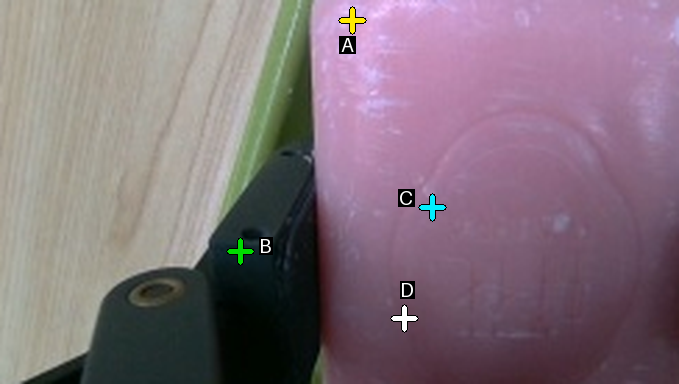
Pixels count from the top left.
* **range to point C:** 7 cm.
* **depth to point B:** 7 cm.
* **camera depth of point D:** 8 cm.
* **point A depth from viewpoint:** 7 cm.
